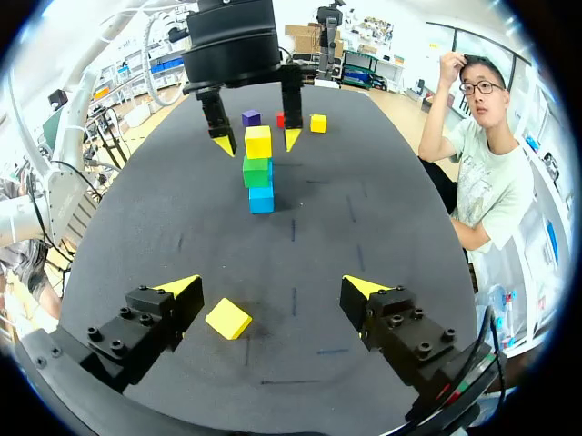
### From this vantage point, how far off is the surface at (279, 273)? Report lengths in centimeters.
20.5 centimeters.

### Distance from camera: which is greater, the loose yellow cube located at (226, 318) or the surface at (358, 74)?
The surface at (358, 74).

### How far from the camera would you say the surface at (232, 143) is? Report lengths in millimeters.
223 millimeters.

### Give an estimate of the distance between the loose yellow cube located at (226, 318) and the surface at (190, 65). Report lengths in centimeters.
20.2 centimeters.

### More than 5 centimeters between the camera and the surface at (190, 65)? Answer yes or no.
Yes.

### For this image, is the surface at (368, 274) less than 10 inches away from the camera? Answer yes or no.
Yes.

